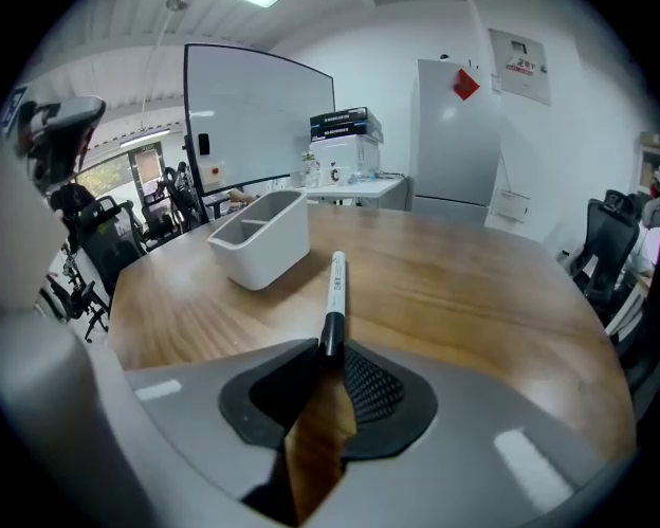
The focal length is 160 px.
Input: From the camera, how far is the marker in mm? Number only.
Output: 165
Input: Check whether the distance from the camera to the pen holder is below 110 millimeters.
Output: No.
